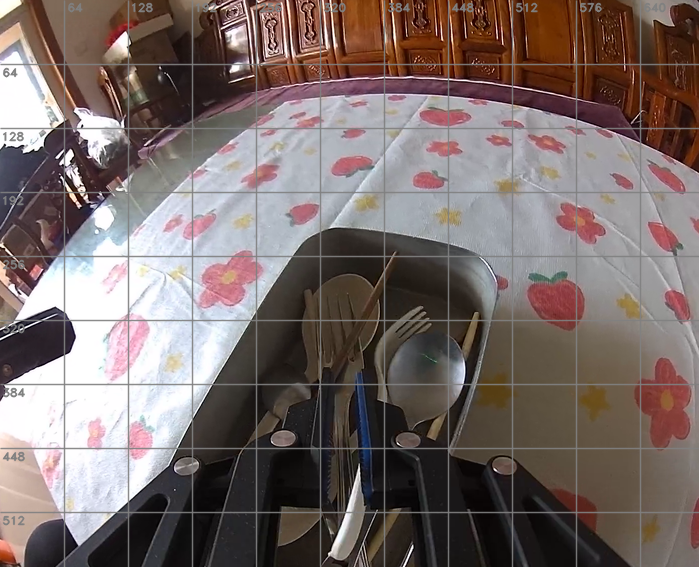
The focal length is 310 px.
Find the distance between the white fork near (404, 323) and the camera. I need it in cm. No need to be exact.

19 cm

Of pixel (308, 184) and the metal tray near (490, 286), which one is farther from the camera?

Pixel (308, 184)

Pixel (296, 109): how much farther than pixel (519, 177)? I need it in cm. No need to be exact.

27 cm

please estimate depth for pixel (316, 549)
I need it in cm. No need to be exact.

12 cm

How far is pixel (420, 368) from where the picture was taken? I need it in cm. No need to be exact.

16 cm

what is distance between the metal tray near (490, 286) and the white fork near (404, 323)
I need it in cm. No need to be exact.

6 cm

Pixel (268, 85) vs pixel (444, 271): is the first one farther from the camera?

Yes

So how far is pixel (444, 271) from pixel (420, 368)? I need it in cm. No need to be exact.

6 cm

